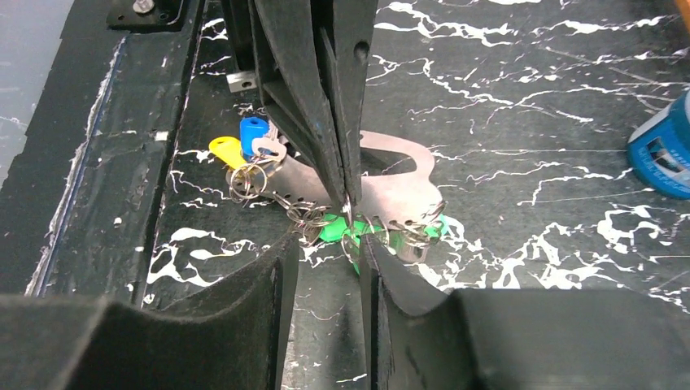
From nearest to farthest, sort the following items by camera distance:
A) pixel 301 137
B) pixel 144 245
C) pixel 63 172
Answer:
pixel 301 137 → pixel 144 245 → pixel 63 172

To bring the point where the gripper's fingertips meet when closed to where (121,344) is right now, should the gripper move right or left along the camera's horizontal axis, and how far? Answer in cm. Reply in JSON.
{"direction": "left", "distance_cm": 1.7}

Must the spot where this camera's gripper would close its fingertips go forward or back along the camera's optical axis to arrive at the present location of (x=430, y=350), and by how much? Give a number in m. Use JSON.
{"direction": "back", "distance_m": 0.100}

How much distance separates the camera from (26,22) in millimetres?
335

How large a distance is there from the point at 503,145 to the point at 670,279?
0.136 metres

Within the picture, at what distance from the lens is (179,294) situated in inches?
9.13

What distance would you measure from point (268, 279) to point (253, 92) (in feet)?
0.770

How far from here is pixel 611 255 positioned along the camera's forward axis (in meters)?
0.232

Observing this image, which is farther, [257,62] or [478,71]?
[478,71]

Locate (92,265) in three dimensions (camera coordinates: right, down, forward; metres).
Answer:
(-0.177, 0.047, 0.244)

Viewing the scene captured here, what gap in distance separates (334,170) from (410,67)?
16.5 centimetres

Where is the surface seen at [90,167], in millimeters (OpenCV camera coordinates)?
(-199, -24, 273)

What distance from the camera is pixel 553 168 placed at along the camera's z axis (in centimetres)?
25.8

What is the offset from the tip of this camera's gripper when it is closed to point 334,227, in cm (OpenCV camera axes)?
(0.0, 0.2, 8.6)

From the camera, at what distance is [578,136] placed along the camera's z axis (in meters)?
0.268

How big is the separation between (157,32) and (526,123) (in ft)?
1.102

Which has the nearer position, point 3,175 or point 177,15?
point 3,175

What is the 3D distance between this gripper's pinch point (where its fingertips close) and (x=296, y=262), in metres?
0.016

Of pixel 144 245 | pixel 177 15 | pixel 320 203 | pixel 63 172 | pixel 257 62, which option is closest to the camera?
pixel 257 62

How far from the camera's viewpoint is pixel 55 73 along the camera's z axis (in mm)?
309

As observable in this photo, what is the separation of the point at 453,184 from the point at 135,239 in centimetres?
23.2

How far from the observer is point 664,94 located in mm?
280

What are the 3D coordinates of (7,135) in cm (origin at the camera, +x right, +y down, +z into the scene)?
(-27.5, -5.2, 28.5)

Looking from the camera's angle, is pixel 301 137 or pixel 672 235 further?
pixel 672 235

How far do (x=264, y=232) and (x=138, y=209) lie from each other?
9.9 centimetres

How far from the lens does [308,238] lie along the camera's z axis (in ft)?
0.794

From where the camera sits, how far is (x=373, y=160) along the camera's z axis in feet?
0.861
